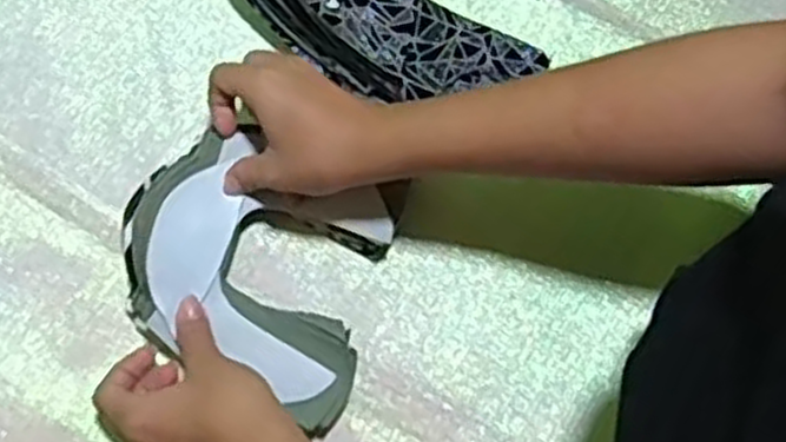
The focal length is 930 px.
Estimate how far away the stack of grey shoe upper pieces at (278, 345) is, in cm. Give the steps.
Endpoints: (122, 248), (355, 351)
Actual size ≈ 14.9 cm
Size in pixels = √((355 - 122)² + (351 - 248)²) = 255 px
Distance = focal length · actual size / size in pixels = 930 · 14.9 / 255 = 54.3 cm
